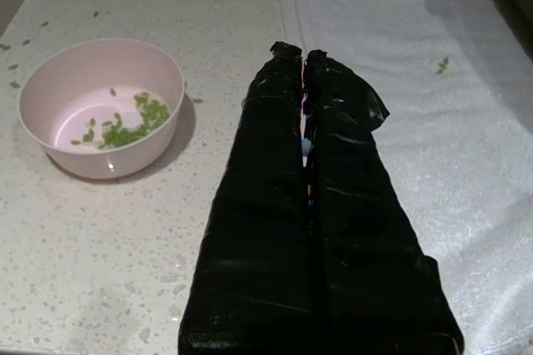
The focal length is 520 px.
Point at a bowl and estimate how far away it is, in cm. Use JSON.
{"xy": [83, 87], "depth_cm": 42.2}
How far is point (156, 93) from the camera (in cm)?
42.6
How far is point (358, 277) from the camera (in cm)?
8.1
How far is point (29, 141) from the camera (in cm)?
40.2
